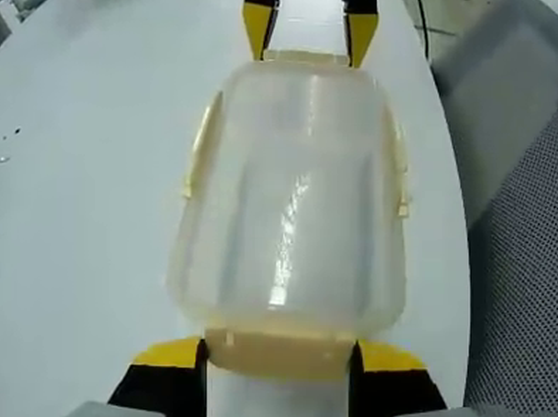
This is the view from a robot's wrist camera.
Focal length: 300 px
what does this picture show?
a see-through plastic box with yellowish latches on a white table, with gripper fingers at its two ends.

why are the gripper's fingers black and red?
they're actually black and yellow, not black and red.

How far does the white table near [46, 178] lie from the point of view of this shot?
About 281 mm

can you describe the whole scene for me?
a clear plastic container with pale yellow clips on its sides sits on a white table. black and yellow gripper fingers reach in from the top and bottom of the view. on the right, past the table's edge, there's a dark grey mesh surface and a bit of floor.

